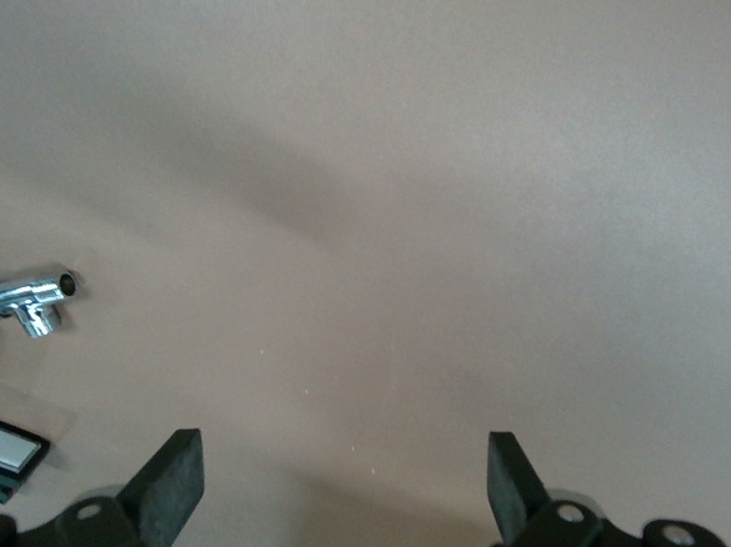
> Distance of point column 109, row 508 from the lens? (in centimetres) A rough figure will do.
approx. 11 centimetres
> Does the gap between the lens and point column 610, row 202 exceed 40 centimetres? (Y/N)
N
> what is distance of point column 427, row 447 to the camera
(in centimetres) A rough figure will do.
approx. 36 centimetres
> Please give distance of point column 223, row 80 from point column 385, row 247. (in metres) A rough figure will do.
approx. 0.13 metres
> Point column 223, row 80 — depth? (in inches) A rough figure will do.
approx. 10 inches
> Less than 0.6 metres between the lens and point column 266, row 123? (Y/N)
Y
